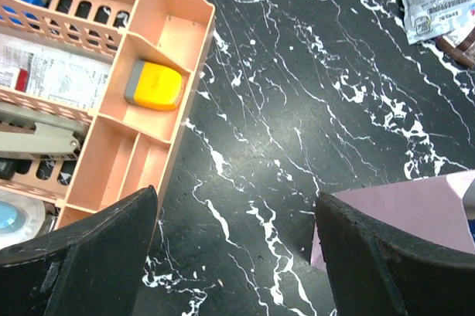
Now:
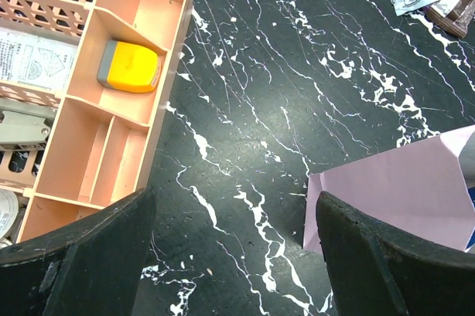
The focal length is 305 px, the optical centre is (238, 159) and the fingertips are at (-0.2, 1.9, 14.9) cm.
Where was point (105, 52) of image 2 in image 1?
[133, 72]
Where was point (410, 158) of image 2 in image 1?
[417, 194]
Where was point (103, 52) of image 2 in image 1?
[131, 71]
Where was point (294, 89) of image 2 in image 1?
[307, 111]
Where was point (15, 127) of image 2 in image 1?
[46, 138]
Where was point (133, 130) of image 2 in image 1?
[154, 145]
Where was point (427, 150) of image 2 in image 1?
[432, 189]
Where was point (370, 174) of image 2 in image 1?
[379, 202]
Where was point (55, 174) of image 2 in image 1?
[83, 185]
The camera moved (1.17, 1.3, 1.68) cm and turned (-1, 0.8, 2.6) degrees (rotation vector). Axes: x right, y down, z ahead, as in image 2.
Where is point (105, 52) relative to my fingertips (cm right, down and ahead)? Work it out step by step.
Match in image 1: (133, 72)
Lens distortion: small
Corrected for the turn = (133, 72) rotated by (1, -0.8, -2.6) degrees = (124, 71)
Disparity in x = 124 − 105 = 19 px
Pixels from centre = 124 − 238 = -114 px
Depth = (focal length × move right − pixels from centre × move ahead) ÷ disparity = (305 × 1.17 − (-114) × 1.68) ÷ 19 = (356.85 − (-191.52)) ÷ 19 = 548.37 ÷ 19 = 28.9 cm
Right of the camera = (x − centre x) × depth ÷ focal length = (105 − 238) × 28.9 ÷ 305 = -12.6 cm
Down from the camera = (y − centre y) × depth ÷ focal length = (52 − 159) × 28.9 ÷ 305 = -10.1 cm
Offset = (right, down, depth) − fingertips = (-12.6, -10.1, 28.9) − (-0.2, 1.9, 14.9) = (-12.4, -12.0, 14.0) cm
Between the fingers? no
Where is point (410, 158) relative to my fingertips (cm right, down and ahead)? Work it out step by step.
Match in image 1: (417, 194)
Lens distortion: small
Corrected for the turn = (417, 194) rotated by (1, -0.8, -2.6) degrees = (412, 180)
Disparity in y = 180 − 158 = 22 px
Pixels from centre = 180 − 159 = 21 px
Depth = (focal length × move down − pixels from centre × move ahead) ÷ disparity = (305 × 1.3 − 21 × 1.68) ÷ 22 = (396.5 − 35.28) ÷ 22 = 361.22 ÷ 22 = 16.4 cm
Right of the camera ≈ 9.4 cm
Down from the camera ≈ -0.1 cm
Offset = (right, down, depth) − fingertips = (9.4, -0.1, 16.4) − (-0.2, 1.9, 14.9) = (9.6, -2.0, 1.5) cm
Between the fingers? no
